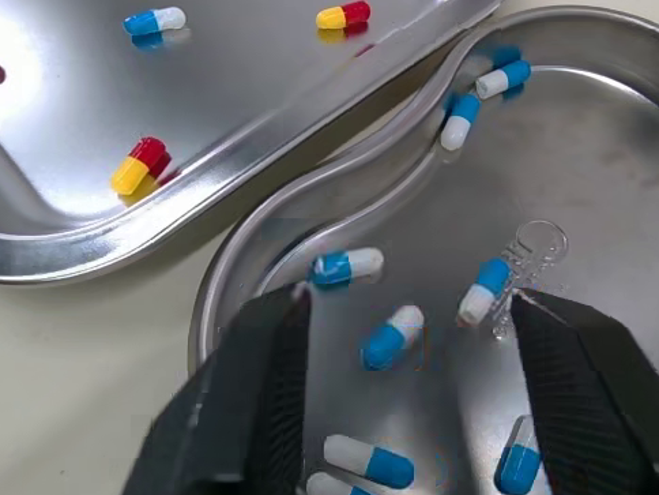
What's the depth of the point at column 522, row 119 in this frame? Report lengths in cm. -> 18 cm
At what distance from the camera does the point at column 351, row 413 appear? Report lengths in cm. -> 13 cm
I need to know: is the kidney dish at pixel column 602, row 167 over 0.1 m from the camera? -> yes
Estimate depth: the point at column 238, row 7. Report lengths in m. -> 0.21 m
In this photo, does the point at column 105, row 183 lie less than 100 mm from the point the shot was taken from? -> no
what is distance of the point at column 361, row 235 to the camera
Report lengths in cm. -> 16 cm
